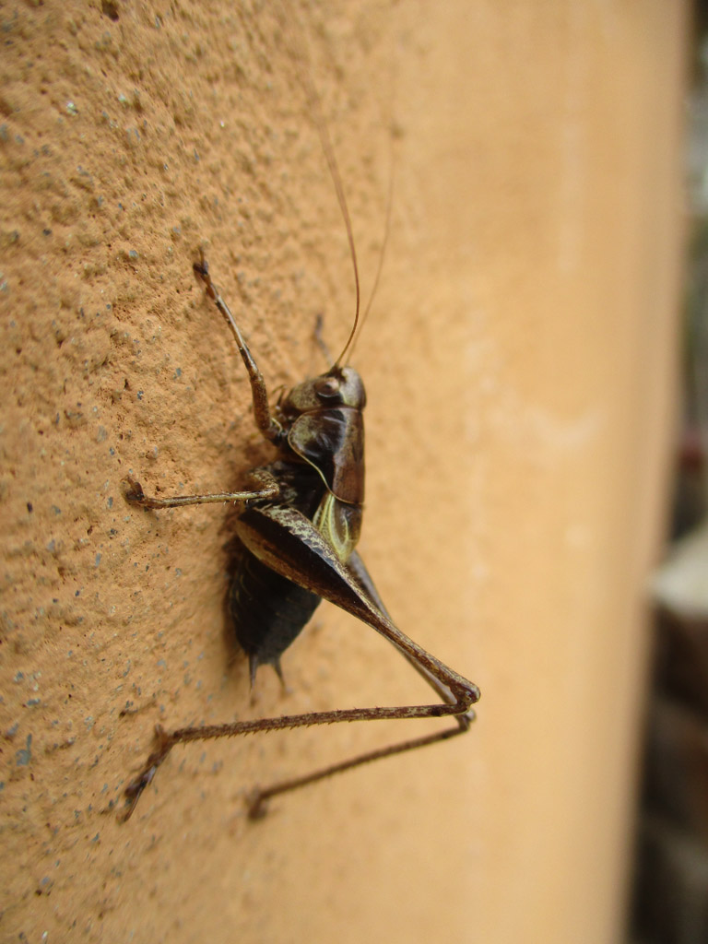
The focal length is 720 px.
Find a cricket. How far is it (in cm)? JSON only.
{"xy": [303, 548], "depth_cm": 3.4}
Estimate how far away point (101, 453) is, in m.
0.029
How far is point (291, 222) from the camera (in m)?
0.039
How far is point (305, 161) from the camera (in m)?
0.040
